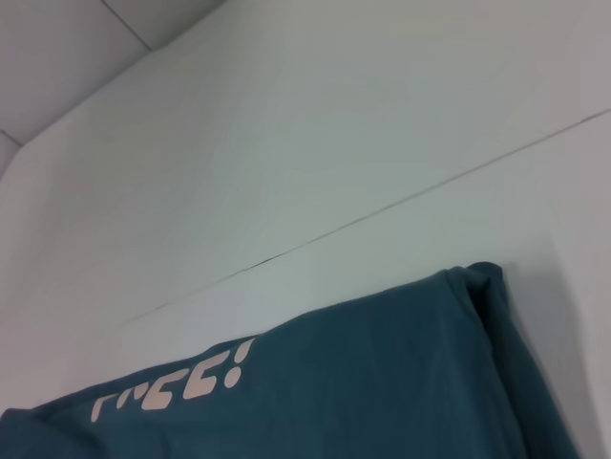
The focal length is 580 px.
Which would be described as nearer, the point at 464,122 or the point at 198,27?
the point at 464,122

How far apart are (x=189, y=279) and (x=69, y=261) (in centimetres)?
26.1

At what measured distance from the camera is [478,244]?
0.337 metres

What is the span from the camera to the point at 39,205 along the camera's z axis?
0.891 m

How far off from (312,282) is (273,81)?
1.010ft

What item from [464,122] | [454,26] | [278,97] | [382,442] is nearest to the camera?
[382,442]

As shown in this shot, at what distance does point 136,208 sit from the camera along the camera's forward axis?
664 mm

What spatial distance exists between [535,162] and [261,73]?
0.401 meters

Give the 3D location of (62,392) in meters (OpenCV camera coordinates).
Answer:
(-0.224, 0.144, 0.528)

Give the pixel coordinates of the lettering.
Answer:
(160, 394)

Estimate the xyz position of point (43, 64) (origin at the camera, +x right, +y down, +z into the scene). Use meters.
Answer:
(-0.472, -0.296, 1.032)

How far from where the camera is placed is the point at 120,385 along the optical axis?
1.549 ft

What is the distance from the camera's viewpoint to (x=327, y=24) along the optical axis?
63.3 cm

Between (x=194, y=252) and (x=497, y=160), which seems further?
(x=194, y=252)

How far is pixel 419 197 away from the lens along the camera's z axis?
0.388 metres

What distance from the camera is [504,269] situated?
1.037ft

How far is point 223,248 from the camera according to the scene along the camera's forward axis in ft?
1.642

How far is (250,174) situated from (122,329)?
0.183 meters
